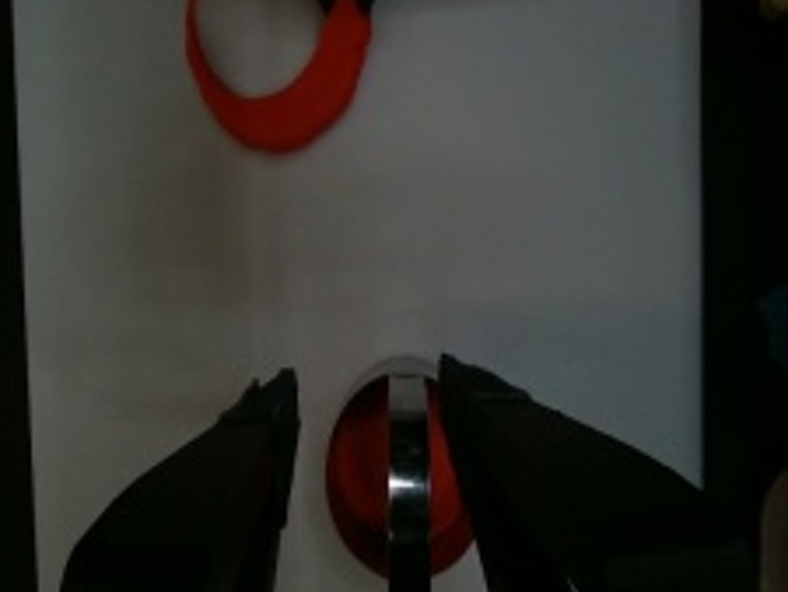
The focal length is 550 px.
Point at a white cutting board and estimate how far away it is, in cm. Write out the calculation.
Position in the image: (509, 183)
Opposite edges: (29, 290), (698, 290)
Size in the image = 698 - 29 = 669 px
Real size: about 25.2 cm
Distance from the camera = focal length * real size / size in the image = 550 * 25.2 / 669 = 20.7 cm
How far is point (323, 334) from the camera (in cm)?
20.6
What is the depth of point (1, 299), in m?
0.21
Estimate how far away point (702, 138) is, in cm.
19.4
